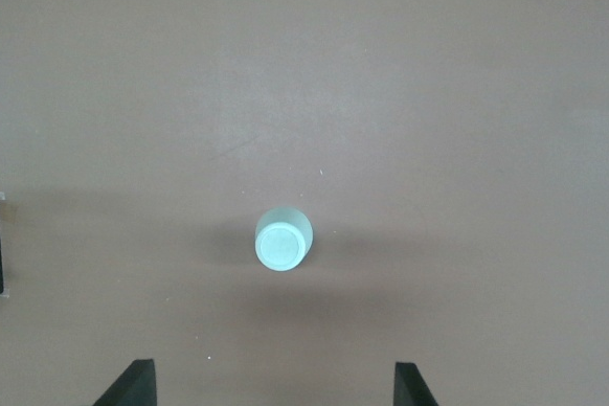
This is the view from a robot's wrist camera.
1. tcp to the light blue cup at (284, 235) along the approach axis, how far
roughly 0.292m
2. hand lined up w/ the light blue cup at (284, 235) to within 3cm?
yes
